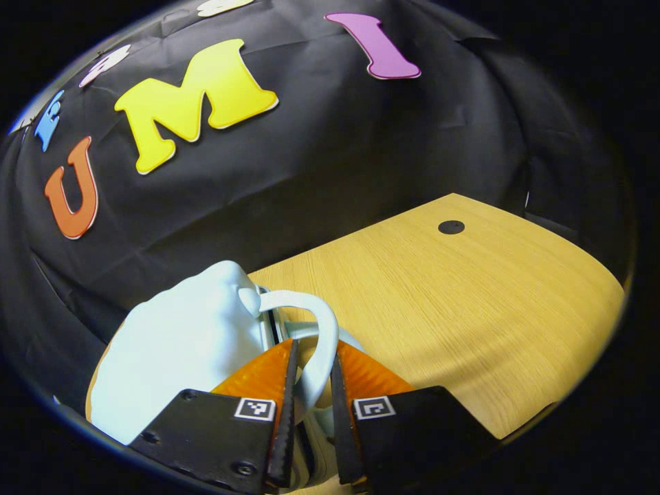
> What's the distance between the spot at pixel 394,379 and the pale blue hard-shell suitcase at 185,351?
136 mm
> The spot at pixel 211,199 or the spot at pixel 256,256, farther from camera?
the spot at pixel 256,256
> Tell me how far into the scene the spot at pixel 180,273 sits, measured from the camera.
441 mm
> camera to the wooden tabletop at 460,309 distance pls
225 mm
